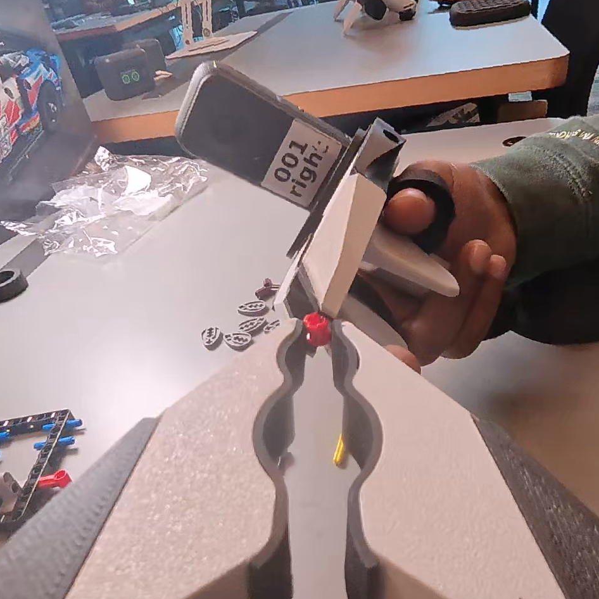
From this vantage point, how far off is the spot at pixel (522,545)? Round it. Write numbers in words. Seven centimetres
What's the distance to the spot at pixel (456,410) from the camera position? Round it. Write numbers in words. Ten centimetres
Guess how far the spot at pixel (514,341) is from the lens. Round it. Write numbers in words. Thirty-two centimetres
